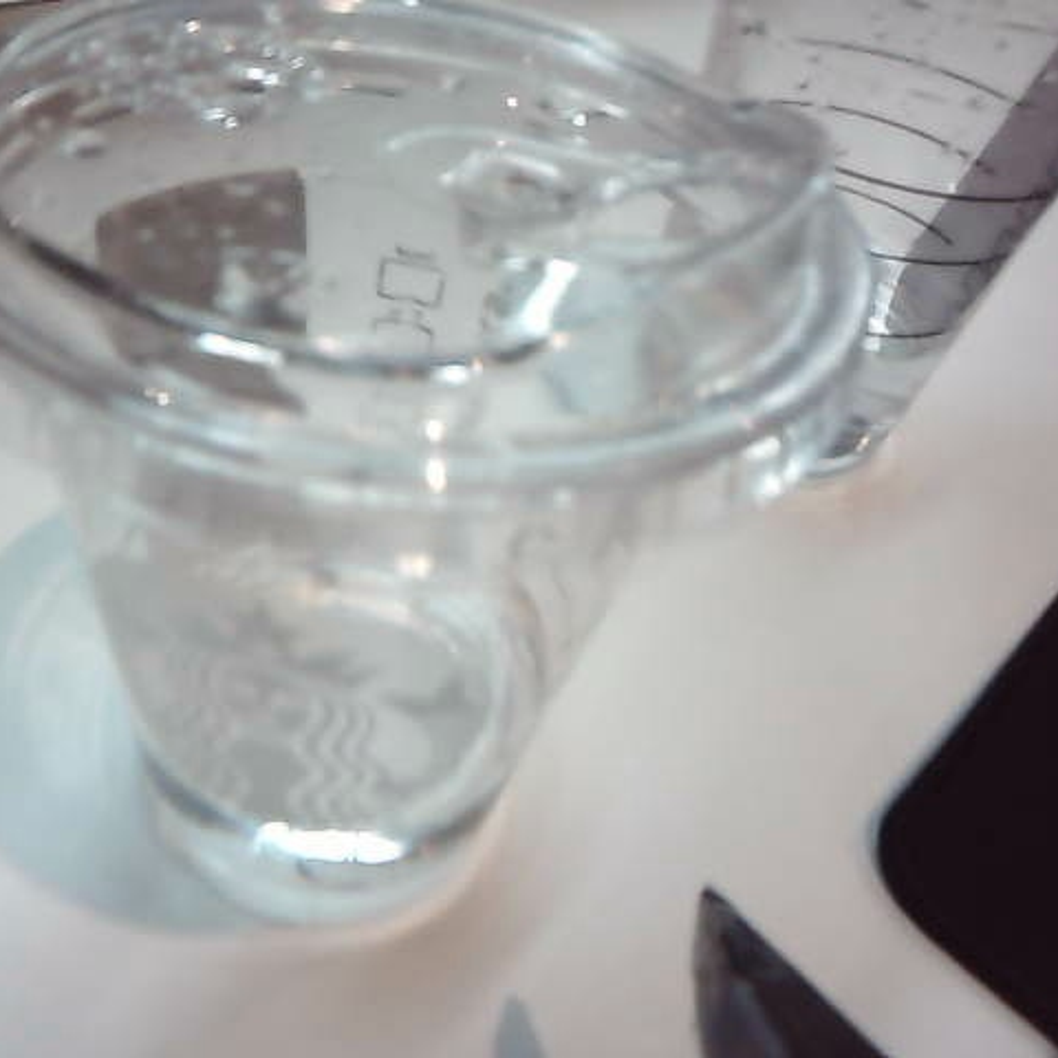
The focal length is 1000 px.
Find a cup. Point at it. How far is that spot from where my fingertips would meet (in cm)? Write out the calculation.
Where the fingertips would meet: pixel (297, 932), depth ≈ 9.5 cm
Cup: pixel (373, 309), depth ≈ 27.8 cm
Forward = object depth - fingertip depth = 27.8 - 9.5 = 18.3 cm
Right of the fingertips ≈ 0.3 cm
Down from the fingertips ≈ -10.0 cm
Total distance = √(forward² + right² + down²) = √(18.3² + 0.3² + (-10.0)²) = 20.9 cm
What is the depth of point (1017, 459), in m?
0.27
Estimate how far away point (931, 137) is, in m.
0.19
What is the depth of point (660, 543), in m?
0.23
